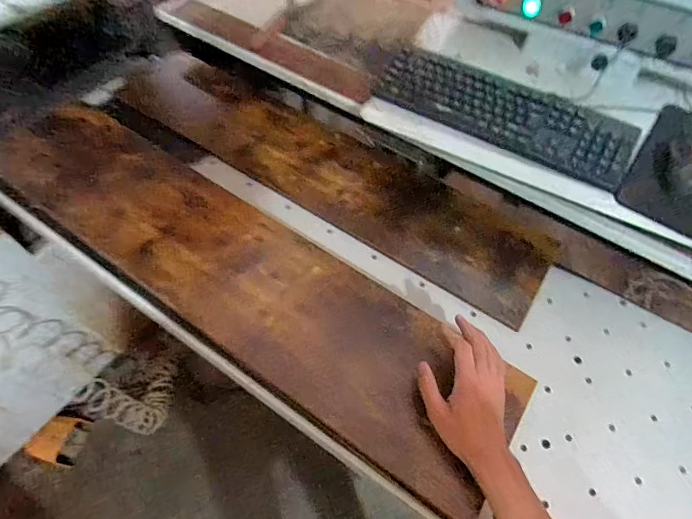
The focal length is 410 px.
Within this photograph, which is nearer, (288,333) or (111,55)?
(288,333)

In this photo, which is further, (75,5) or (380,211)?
(75,5)

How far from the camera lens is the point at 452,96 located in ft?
2.292

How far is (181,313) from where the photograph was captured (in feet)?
2.023

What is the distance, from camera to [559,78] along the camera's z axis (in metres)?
0.718

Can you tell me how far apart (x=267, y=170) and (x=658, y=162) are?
2.206 ft

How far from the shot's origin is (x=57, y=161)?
744mm

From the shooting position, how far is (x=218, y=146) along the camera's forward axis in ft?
2.851

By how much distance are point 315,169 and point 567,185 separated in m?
0.451

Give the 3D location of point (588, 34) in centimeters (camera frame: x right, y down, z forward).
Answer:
(39.9, -37.0, 66.0)

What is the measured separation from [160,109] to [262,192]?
0.329 m

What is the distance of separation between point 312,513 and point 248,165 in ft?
3.620

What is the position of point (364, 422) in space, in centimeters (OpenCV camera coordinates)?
(2.5, 21.8, 55.0)

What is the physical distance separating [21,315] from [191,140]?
2.068 feet

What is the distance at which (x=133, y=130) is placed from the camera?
0.867 m

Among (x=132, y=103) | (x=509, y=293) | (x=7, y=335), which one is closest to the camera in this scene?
(x=509, y=293)

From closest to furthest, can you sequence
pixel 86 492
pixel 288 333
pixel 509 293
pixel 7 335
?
pixel 288 333 → pixel 509 293 → pixel 7 335 → pixel 86 492

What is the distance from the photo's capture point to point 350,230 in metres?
0.787

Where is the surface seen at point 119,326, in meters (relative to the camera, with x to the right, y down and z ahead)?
(-0.734, 0.218, 1.372)

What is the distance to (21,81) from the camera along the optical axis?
976mm

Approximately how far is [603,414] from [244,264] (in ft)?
1.956

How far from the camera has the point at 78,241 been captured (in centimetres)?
70.4

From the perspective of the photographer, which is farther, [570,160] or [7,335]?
[7,335]
